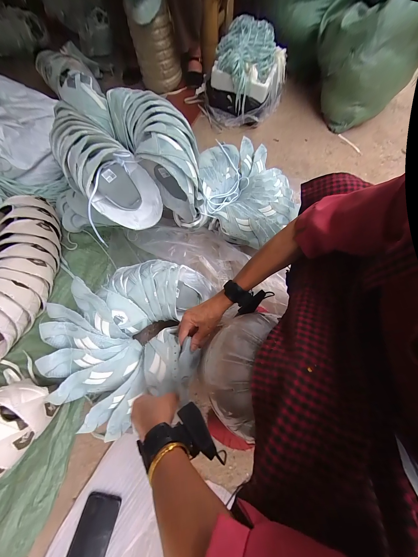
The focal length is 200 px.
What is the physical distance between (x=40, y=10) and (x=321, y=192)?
6.993ft

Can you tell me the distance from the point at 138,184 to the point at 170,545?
60.9 cm

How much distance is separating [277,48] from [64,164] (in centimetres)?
109.4

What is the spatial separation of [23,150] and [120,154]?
1.593 ft

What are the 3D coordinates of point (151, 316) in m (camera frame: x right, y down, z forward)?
(-0.147, 0.097, 0.520)

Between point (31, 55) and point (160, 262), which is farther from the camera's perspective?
point (31, 55)

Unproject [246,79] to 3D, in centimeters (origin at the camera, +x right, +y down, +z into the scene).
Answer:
(15.3, -81.5, 82.9)

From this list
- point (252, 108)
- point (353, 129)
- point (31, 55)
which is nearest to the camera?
point (252, 108)

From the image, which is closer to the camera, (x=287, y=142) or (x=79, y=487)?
(x=79, y=487)

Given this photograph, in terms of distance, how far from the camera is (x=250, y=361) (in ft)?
0.883

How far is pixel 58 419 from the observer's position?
0.472 metres

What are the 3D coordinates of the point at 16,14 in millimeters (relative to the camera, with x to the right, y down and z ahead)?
(-969, -1328, 1019)

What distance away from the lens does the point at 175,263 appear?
0.625 metres

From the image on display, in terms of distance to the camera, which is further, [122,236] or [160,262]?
[122,236]

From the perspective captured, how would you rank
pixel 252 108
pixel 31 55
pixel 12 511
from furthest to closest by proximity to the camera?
pixel 31 55 → pixel 252 108 → pixel 12 511

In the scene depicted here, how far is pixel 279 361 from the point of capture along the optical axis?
234 millimetres

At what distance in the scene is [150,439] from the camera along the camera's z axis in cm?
26.3

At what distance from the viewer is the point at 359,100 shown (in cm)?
92.1

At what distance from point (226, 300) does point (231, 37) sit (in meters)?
1.154

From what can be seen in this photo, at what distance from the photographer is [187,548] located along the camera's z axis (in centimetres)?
15.5

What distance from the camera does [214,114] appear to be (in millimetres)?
939

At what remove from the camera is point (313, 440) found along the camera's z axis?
200 millimetres

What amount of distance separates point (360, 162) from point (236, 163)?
2.222 ft
